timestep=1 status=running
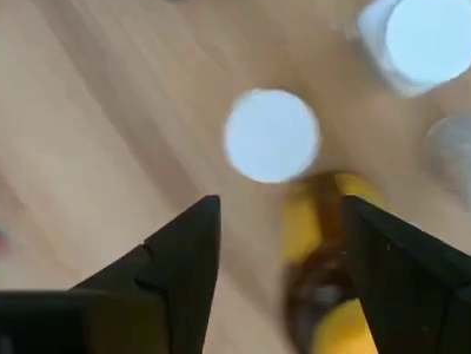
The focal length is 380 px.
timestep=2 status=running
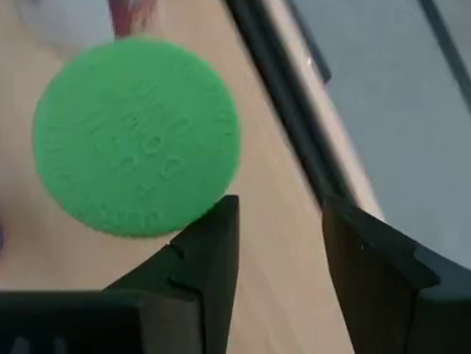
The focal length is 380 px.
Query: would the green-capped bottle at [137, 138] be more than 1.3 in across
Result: yes
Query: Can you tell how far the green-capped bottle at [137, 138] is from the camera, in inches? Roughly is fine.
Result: Judging by eye, the green-capped bottle at [137, 138] is 3 in from the camera.
